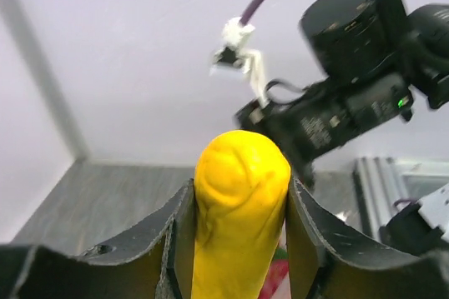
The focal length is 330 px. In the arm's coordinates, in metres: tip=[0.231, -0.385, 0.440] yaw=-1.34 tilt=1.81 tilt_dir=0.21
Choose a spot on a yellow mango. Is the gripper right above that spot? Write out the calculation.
Yellow mango: pixel (243, 171)
Going straight down, the gripper lands at: (243, 187)
Error right in the image ≈ 0.002 m
Error up in the image ≈ -0.016 m (measured in the arm's xy plane; from this camera angle, the point appears above the landing spot)
Image right, in the arm's axes = (cos(yaw), sin(yaw)) = (cos(-1.34), sin(-1.34)) = (0.229, -0.973)
Image up, in the arm's axes = (-sin(yaw), cos(yaw)) = (0.973, 0.229)
Move = error right × image right + error up × image up = 0.002 × (0.229, -0.973) + (-0.016) × (0.973, 0.229) = (-0.015, -0.006) m
Goal = tip + move = (0.231, -0.385) + (-0.015, -0.006) = (0.216, -0.391) m
Distance to move = √((-0.015)² + (-0.006)²) = 0.016 m
Lined up (within 0.02 m)? 0.016 < 0.02, so yes
